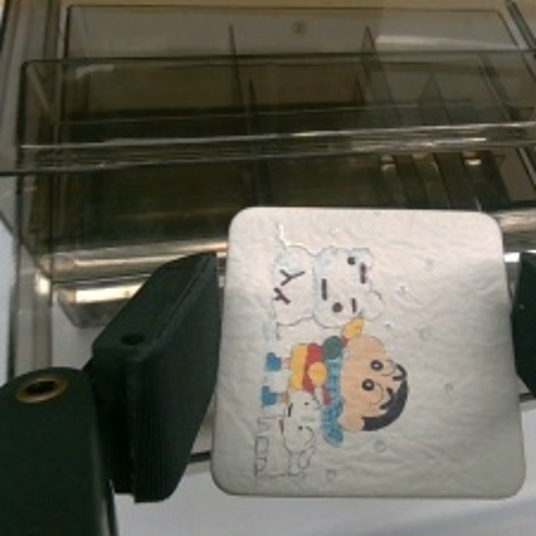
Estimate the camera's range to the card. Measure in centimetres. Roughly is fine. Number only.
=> 10
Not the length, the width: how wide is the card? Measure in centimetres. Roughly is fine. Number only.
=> 5
